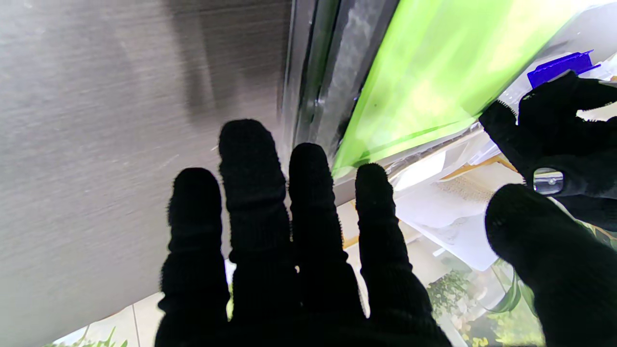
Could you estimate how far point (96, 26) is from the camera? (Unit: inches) 3.4 in
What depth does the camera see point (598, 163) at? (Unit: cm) 14.2 cm
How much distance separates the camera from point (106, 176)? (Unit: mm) 144 mm
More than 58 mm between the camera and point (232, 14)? Yes
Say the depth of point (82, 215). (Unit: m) 0.159 m
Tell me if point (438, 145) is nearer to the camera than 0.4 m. Yes
